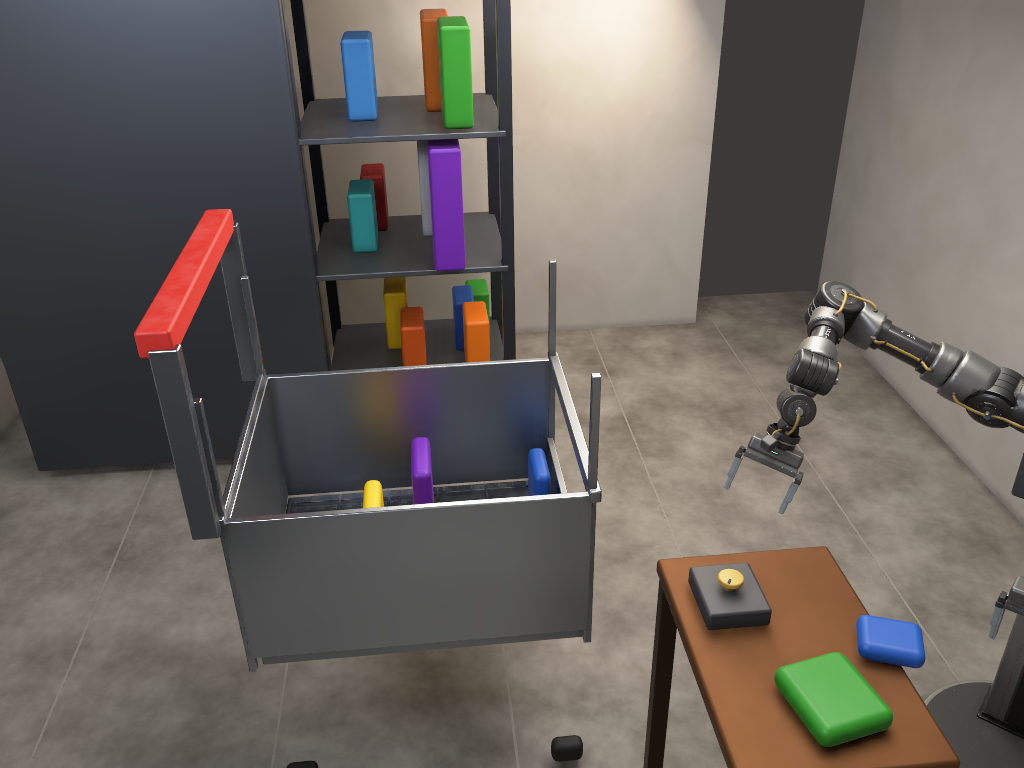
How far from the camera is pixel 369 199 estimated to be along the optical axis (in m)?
3.624

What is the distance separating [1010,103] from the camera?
3.422 m

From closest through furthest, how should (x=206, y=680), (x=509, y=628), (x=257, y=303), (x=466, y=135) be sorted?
(x=509, y=628), (x=206, y=680), (x=466, y=135), (x=257, y=303)

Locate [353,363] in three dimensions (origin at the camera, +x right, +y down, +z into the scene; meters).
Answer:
(-0.702, -0.091, 4.030)

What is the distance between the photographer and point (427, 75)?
3529 mm

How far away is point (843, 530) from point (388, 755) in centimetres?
191.1

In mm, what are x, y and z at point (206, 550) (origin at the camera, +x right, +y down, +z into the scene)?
(-1156, 630, 3445)

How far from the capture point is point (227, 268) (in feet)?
8.063

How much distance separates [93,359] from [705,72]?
306.9 centimetres

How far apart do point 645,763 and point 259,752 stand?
1.113 m

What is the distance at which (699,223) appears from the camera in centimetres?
480.6

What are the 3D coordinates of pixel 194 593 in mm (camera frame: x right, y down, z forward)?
(-1130, 746, 3240)

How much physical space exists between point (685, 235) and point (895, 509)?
6.154 ft

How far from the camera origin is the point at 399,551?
83.35 inches

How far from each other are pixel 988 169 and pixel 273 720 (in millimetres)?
3298

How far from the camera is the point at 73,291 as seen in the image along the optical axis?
3455mm

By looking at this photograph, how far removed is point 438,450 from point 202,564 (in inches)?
46.75

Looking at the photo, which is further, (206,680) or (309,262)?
(309,262)

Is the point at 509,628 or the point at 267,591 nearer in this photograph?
the point at 267,591

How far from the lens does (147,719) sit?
2760 mm

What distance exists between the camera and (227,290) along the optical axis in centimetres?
248.8

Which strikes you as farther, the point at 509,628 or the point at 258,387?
the point at 258,387

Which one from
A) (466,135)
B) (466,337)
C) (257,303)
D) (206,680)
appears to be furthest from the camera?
(466,337)
